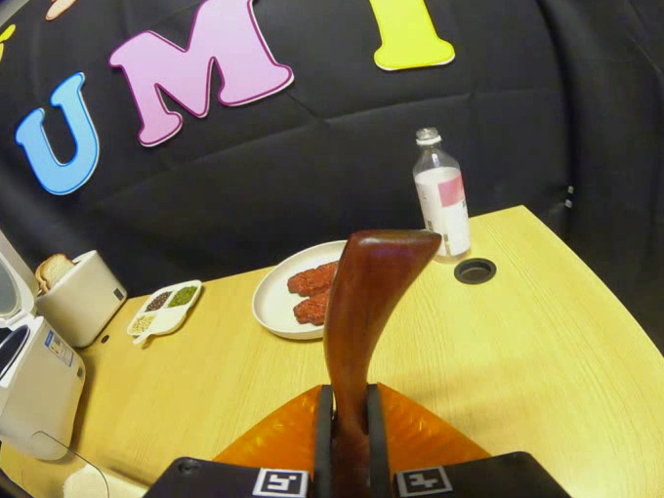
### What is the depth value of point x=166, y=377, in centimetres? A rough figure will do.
37 centimetres

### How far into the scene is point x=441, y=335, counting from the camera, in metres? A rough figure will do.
0.30 metres

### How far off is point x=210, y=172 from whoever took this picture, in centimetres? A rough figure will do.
58 centimetres

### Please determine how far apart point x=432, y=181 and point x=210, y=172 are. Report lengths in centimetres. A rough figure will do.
44 centimetres

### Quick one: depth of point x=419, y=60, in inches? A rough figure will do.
18 inches

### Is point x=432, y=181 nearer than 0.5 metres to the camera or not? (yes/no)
Yes

